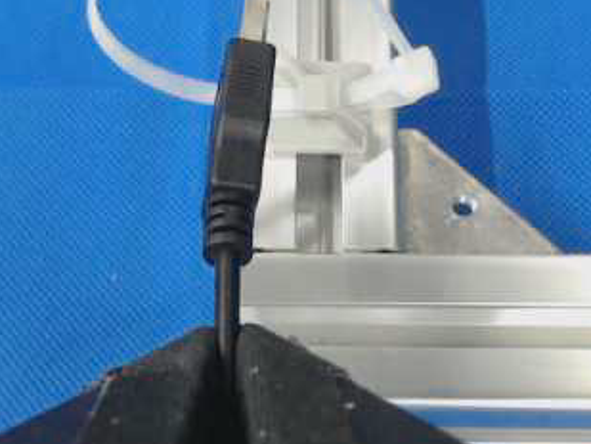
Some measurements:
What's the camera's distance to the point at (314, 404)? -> 11.1 centimetres
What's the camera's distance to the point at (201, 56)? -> 27.6 centimetres
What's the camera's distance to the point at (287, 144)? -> 22.7 centimetres
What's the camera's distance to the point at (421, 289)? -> 21.6 centimetres
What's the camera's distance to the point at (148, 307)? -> 24.3 centimetres
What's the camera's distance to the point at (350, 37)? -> 24.5 centimetres
